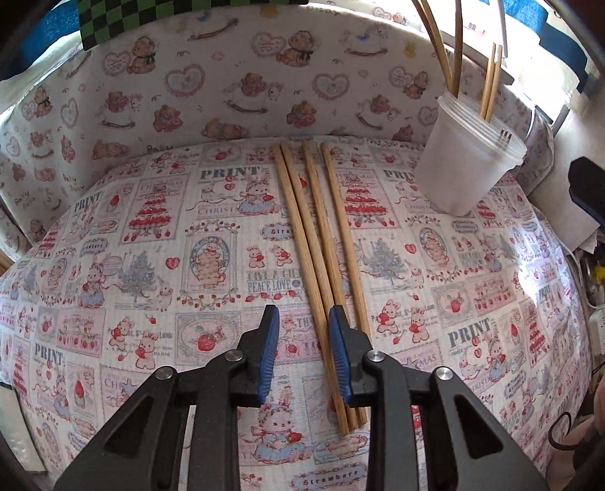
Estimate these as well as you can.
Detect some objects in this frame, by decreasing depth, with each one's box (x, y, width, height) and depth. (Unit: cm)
1. wooden chopstick: [302, 141, 65, 284], 15.8 cm
2. wooden chopstick: [280, 142, 78, 287], 15.6 cm
3. white plastic cup: [415, 92, 112, 124], 14.4 cm
4. wooden chopstick: [271, 143, 77, 292], 14.4 cm

